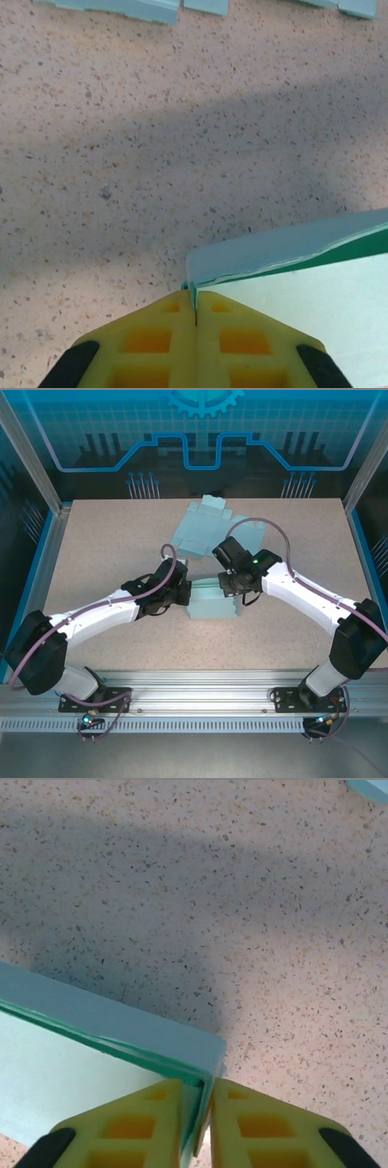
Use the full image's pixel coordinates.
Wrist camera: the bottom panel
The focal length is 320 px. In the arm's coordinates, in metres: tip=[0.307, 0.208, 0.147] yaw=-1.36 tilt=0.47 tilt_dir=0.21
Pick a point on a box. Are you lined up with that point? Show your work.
Box: at (43, 1047)
Spot straight below the gripper: (194, 1027)
Offset right in the image ≈ -0.056 m
Offset up in the image ≈ 0.010 m (measured parallel to the ground, though from here the point appears below the landing spot)
Image right, in the arm's axes = (cos(yaw), sin(yaw)) = (cos(-1.36), sin(-1.36)) = (0.209, -0.978)
Image up, in the arm's axes = (-sin(yaw), cos(yaw)) = (0.978, 0.209)
Move = offset right × image right + offset up × image up = -0.056 × (0.209, -0.978) + 0.010 × (0.978, 0.209) = (-0.002, 0.057) m
Goal = tip + move = (0.307, 0.208) + (-0.002, 0.057) = (0.305, 0.265) m
Length of the move = √((-0.002)² + 0.057²) = 0.057 m
Lined up (within 0.02 m)? 0.057 ≥ 0.02, so no
